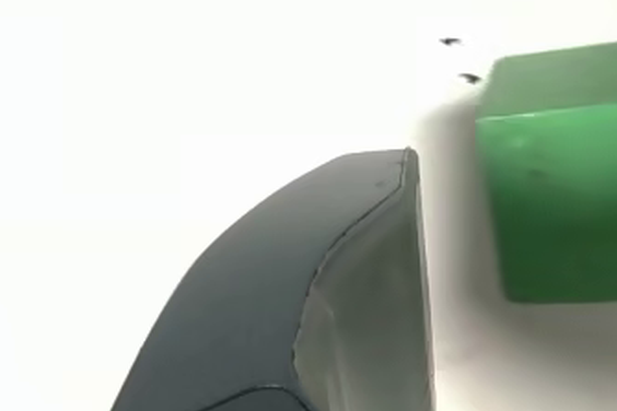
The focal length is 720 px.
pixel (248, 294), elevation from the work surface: 91 mm.
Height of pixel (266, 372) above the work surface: 103 mm.
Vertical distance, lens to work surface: 158 mm.
